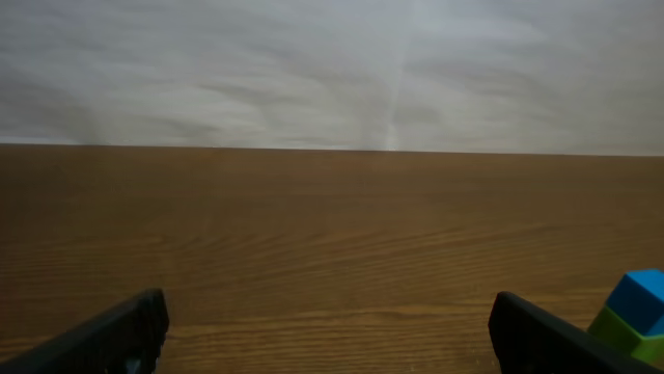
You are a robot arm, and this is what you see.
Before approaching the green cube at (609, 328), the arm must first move 18.5 cm right and 11.0 cm down.
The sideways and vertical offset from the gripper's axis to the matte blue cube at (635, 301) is 19.1 cm right and 8.5 cm down.
